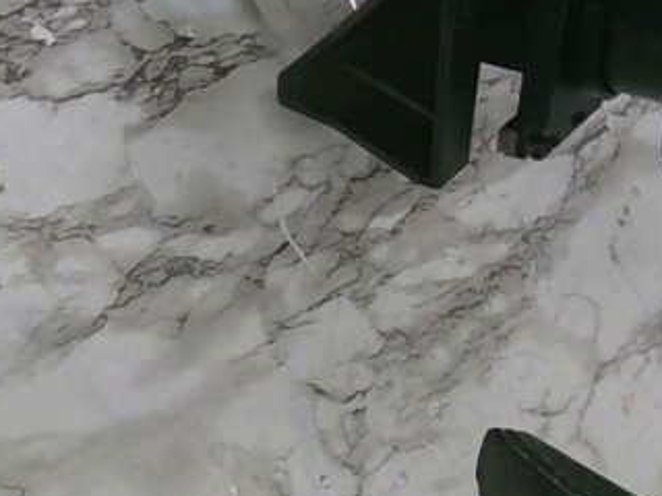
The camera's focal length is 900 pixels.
1. From this vantage point, how far off is pixel (216, 418)?
Close to 33.2 centimetres.
2. How far does pixel (385, 306) lie from the point of view of this shot?
37.8 centimetres or so.
3. Please determine whether pixel (323, 242) is closer to the camera than pixel (112, 362). True or false?
False.
4. Tell me how far into the scene pixel (32, 304) sits, measured from the camera.
Depth: 30.2 centimetres.
5. What's the straight distance from pixel (32, 304) over to pixel (112, 362)?
It's about 3.5 centimetres.
6. For this image, is pixel (100, 125) less than 17 centimetres away from the camera? True or false?
False.
7. Pixel (168, 360): less than 40 centimetres from camera? True or false?
True.
8. Now find how far pixel (216, 418) is from pixel (385, 306).
Around 8.9 centimetres.
